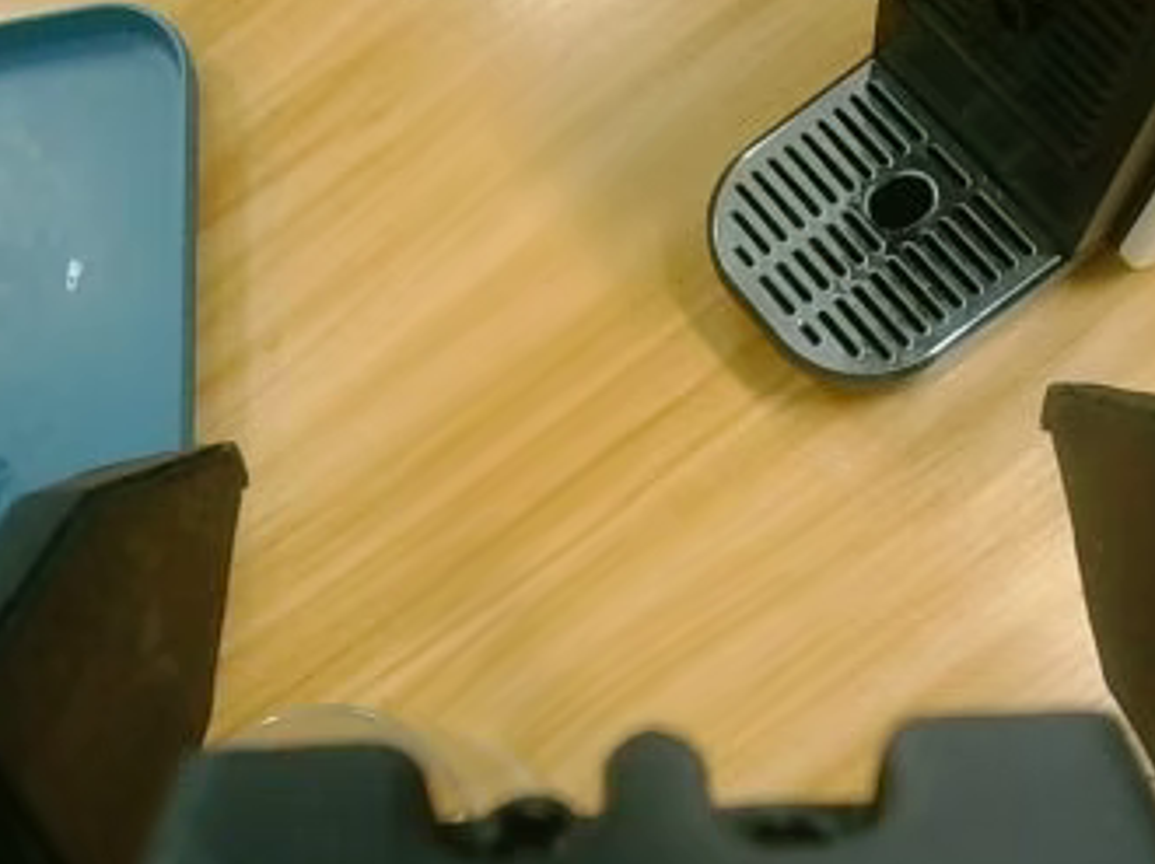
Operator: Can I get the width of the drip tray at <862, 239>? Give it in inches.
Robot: 2.9 in
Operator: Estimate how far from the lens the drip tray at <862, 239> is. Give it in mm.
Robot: 293 mm
